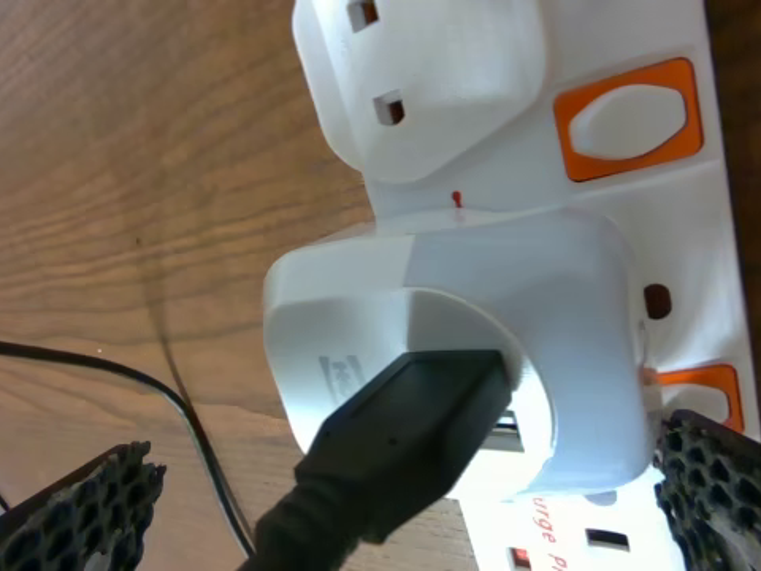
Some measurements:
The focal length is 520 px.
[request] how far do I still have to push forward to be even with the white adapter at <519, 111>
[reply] Approximately 20 mm.
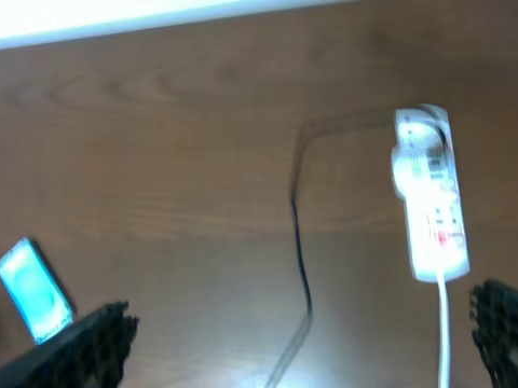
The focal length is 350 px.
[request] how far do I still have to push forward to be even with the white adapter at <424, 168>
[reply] Approximately 312 mm.
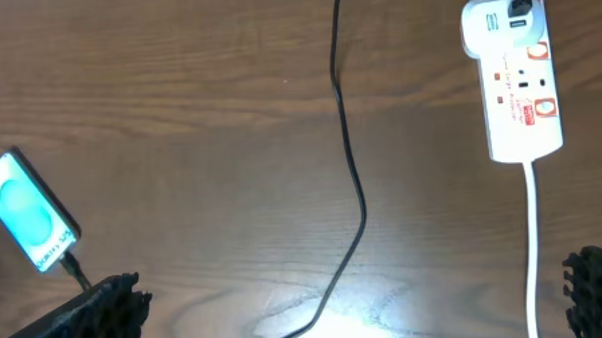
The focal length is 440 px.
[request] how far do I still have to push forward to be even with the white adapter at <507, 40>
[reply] Approximately 309 mm.
